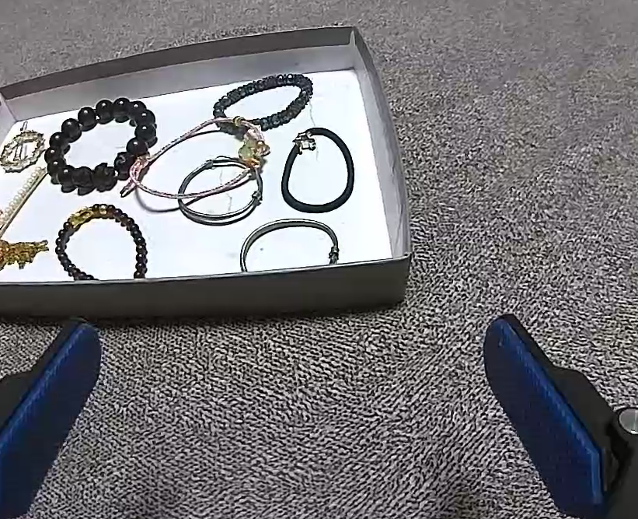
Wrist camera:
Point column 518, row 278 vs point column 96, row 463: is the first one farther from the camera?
yes

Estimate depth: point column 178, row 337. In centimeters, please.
21.2 cm

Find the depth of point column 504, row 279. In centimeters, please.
21.5 cm

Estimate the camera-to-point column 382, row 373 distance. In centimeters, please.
19.6 cm

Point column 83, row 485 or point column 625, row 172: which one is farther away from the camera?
point column 625, row 172

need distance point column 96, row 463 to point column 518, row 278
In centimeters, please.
20.7 cm

